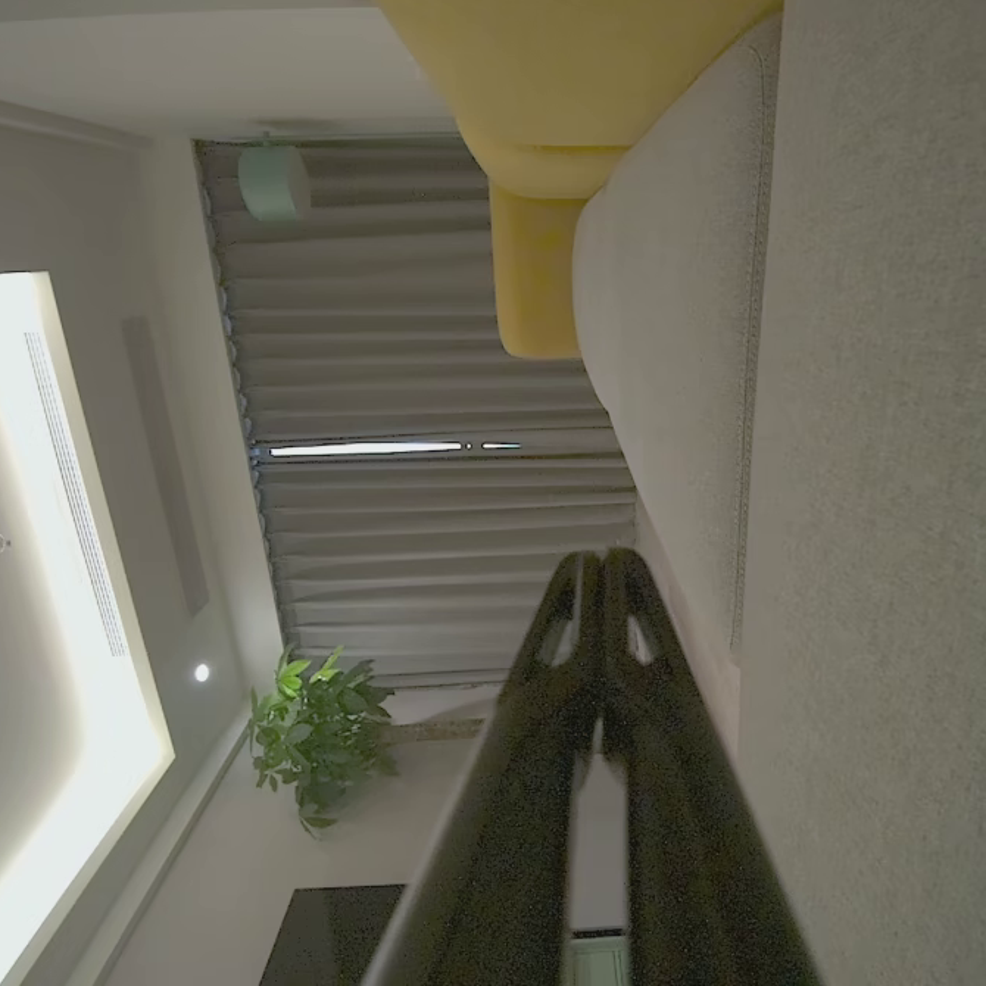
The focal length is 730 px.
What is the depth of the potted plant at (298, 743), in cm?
321.3
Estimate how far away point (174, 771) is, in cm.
339.6
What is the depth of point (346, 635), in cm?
408.4
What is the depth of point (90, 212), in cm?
286.0
